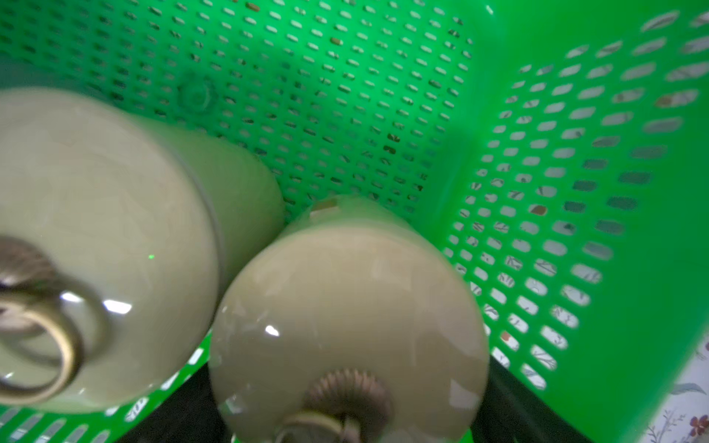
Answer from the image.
Prompt: Is the separation between the beige canister at (346, 299) and the tool tip below 0.03 m?
Response: no

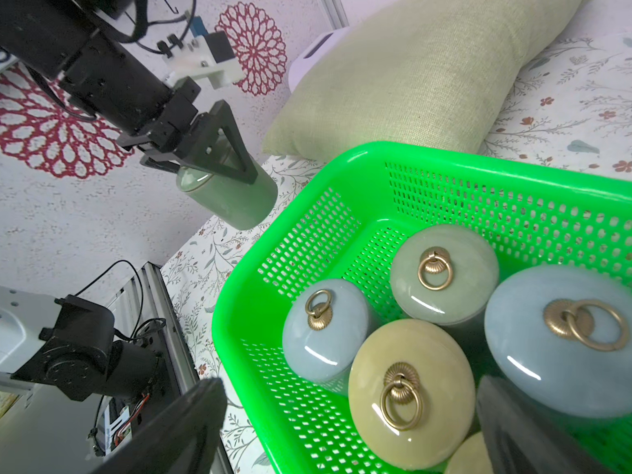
Prompt: Is the separation between the blue canister at (327, 335) and the tool tip below 0.078 m?
Response: no

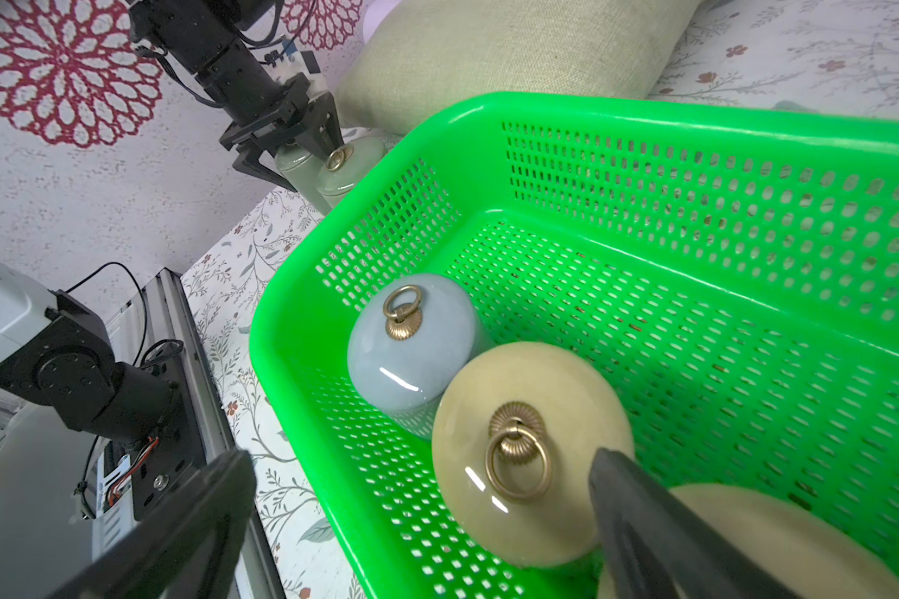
Prompt: Is the separation between the green basket at (638, 112) and the tool tip below 0.12 m?
Response: no

